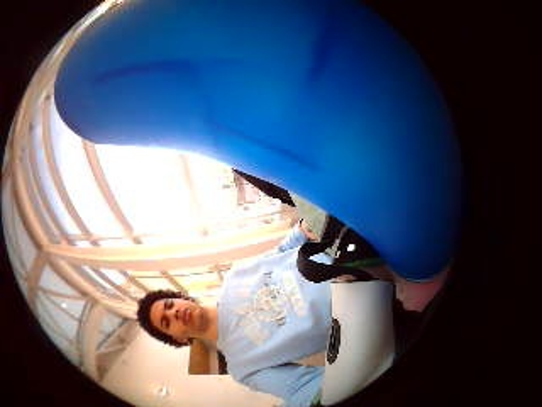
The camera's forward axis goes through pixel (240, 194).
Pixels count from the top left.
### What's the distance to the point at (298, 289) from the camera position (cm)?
29.8 cm

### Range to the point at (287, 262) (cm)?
39.8 cm

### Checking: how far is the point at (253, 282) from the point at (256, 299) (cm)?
6.8 cm

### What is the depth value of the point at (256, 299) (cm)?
36.9 cm

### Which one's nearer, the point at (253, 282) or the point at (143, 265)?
the point at (253, 282)

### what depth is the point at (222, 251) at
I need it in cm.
127.0 cm

